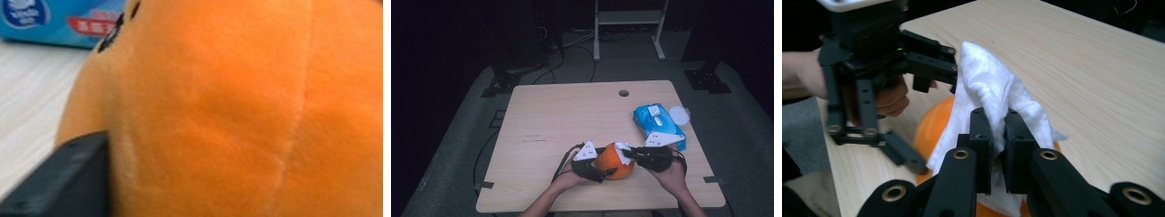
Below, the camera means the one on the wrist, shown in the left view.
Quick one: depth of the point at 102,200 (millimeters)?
Approximately 81 millimeters
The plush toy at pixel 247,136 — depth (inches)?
Approximately 2.9 inches
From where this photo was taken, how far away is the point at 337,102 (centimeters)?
Approximately 7.3 centimeters
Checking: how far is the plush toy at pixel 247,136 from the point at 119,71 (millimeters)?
Approximately 33 millimeters
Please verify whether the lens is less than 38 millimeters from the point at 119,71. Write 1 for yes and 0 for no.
0
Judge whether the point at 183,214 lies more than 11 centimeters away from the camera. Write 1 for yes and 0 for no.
0
